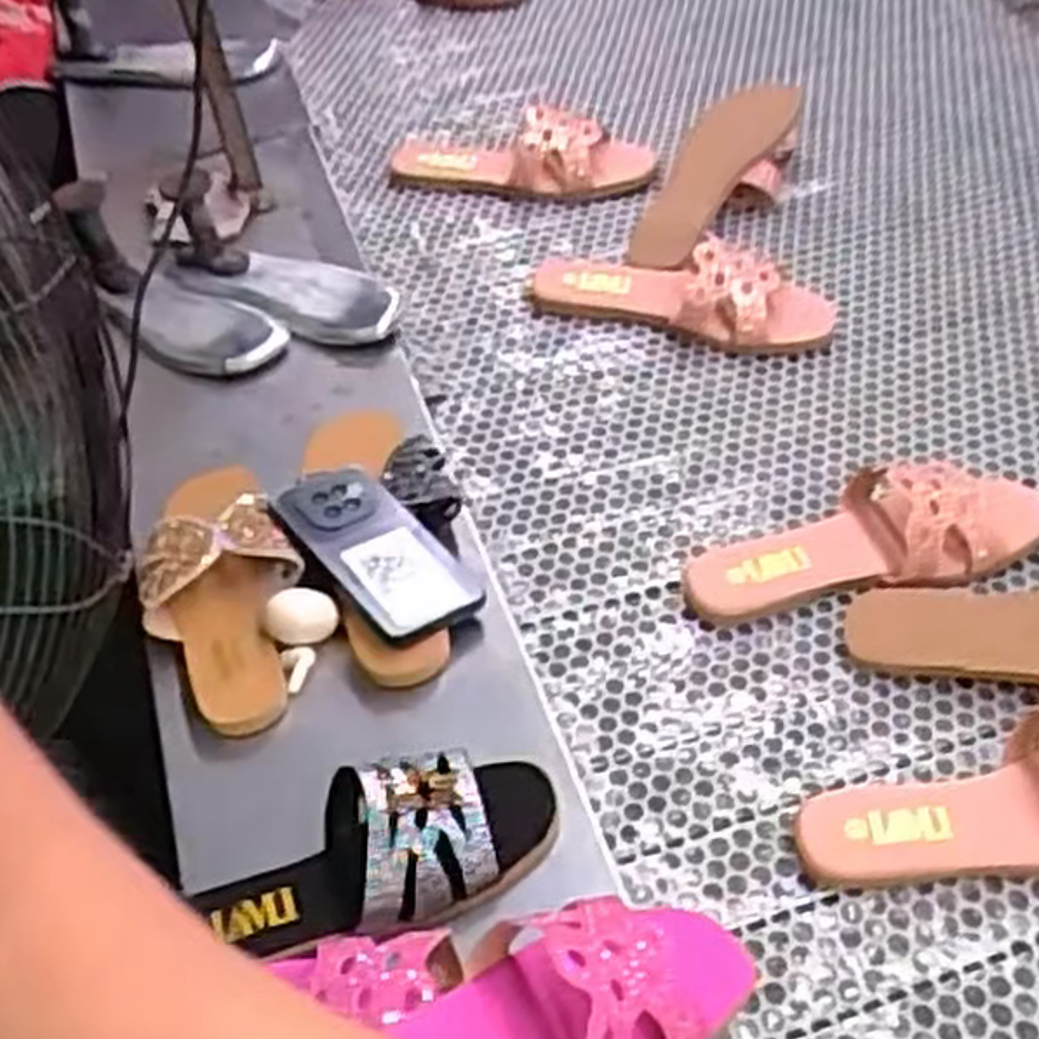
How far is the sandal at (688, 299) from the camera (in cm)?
107.0
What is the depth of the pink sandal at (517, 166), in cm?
121.7
